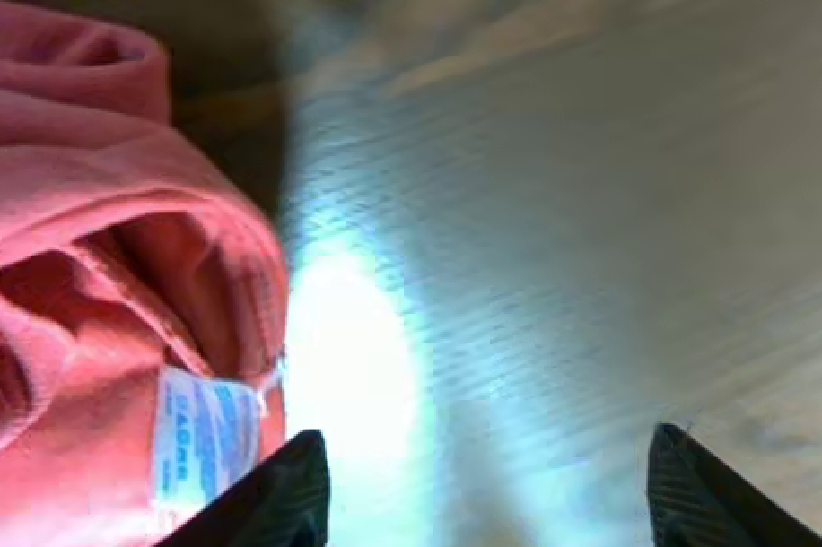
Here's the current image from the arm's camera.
lateral offset of the small white label from the gripper fingers?
left by 7.3 centimeters
If the hand keeps moving straight where it points, how far until the fingertips are level with the small white label?
4.1 centimeters
